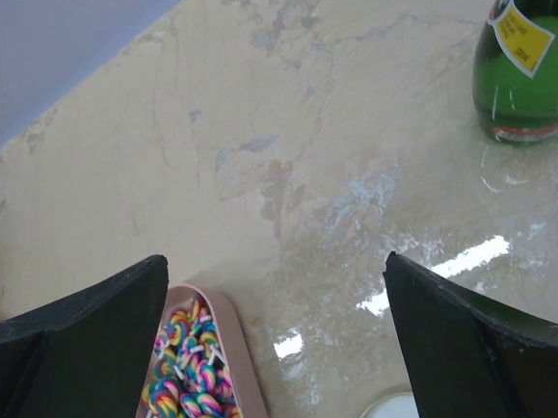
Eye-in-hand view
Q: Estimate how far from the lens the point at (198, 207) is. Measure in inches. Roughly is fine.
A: 15 in
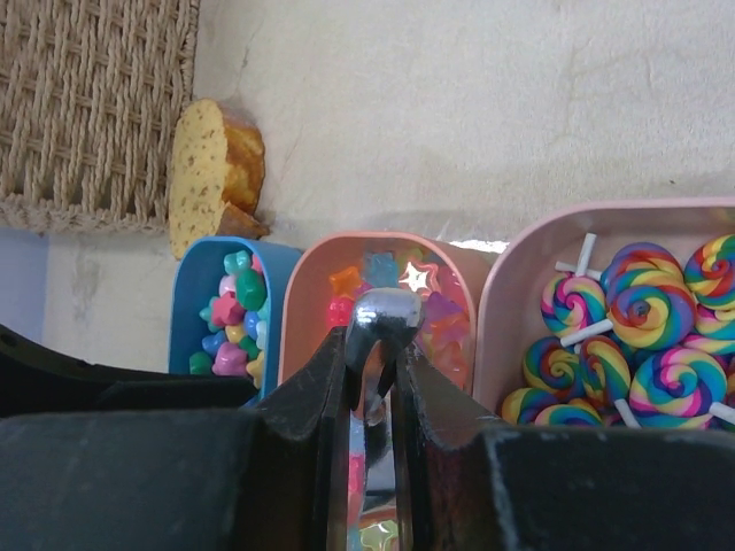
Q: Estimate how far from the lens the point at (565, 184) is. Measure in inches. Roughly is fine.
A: 7 in
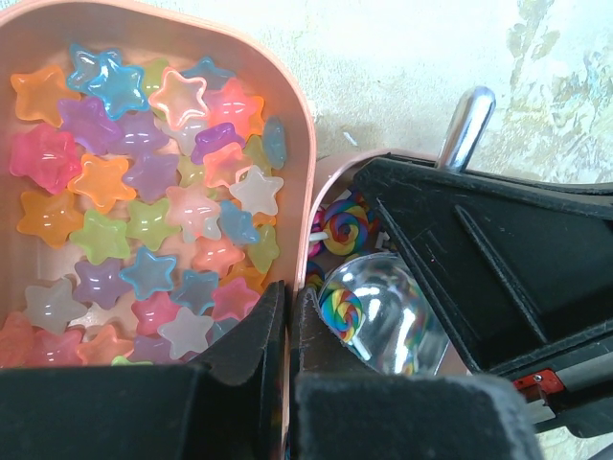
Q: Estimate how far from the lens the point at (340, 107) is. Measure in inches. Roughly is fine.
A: 7 in
